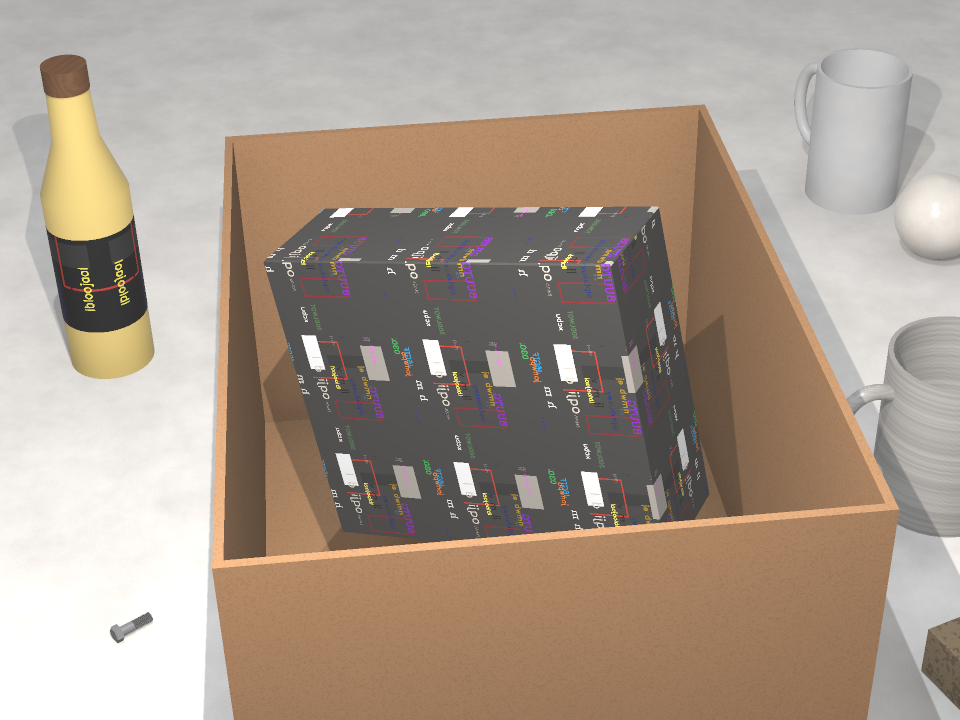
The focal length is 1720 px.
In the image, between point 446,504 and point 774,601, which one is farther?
point 446,504

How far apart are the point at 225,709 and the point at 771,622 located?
0.34 metres

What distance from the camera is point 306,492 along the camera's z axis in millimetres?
1118

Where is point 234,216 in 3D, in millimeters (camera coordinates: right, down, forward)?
(-144, -84, 1012)

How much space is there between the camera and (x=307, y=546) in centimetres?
107.4

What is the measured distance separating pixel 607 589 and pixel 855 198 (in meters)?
0.71

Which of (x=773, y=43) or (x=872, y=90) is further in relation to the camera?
(x=773, y=43)

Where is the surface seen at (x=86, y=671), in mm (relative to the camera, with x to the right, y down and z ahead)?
(-227, 179, 992)

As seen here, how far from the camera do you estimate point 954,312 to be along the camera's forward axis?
128.1 centimetres

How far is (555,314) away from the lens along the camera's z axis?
2.598 ft

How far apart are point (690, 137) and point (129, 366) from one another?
435 millimetres

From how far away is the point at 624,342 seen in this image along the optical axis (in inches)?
30.82

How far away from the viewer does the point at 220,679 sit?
98.5 cm

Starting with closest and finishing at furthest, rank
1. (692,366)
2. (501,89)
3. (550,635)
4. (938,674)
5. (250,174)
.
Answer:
1. (550,635)
2. (938,674)
3. (250,174)
4. (692,366)
5. (501,89)

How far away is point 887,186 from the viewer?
1396 mm

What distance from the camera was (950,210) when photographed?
1298 mm

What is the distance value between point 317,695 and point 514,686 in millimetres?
90
